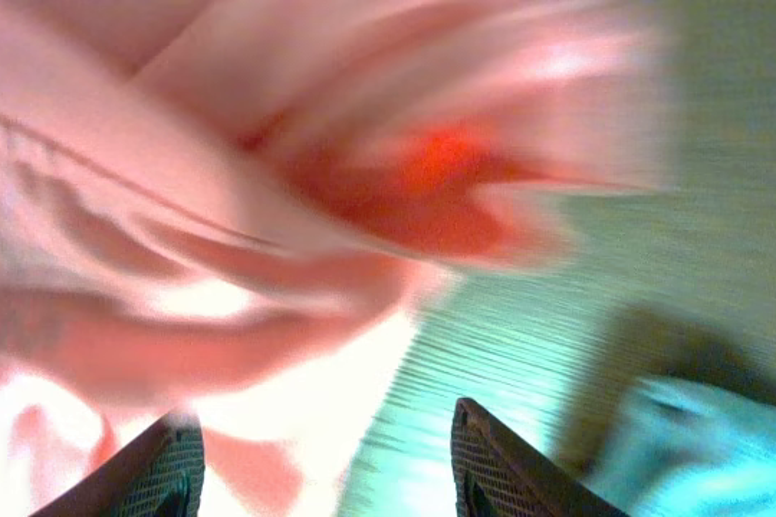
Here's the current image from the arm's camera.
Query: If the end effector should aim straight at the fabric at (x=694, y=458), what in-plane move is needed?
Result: right by 12.9 centimeters and down by 6.2 centimeters
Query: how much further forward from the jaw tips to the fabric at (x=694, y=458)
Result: 4.5 centimeters
